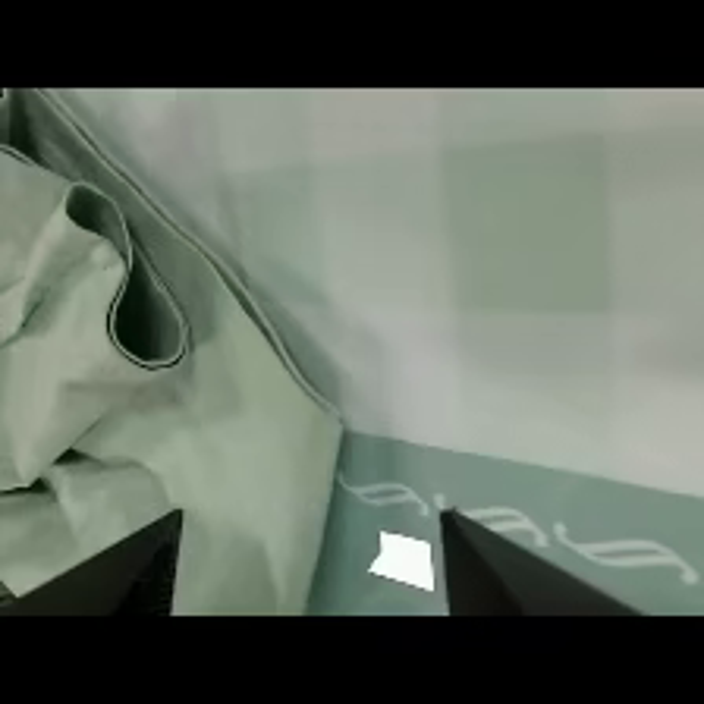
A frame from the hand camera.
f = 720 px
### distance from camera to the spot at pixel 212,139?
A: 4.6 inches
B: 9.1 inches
B

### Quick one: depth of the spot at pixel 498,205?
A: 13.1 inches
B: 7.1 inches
B

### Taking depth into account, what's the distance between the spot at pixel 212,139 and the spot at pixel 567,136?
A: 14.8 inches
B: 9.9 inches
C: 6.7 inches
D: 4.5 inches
D

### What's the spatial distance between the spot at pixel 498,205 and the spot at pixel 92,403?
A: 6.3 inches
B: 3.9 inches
A

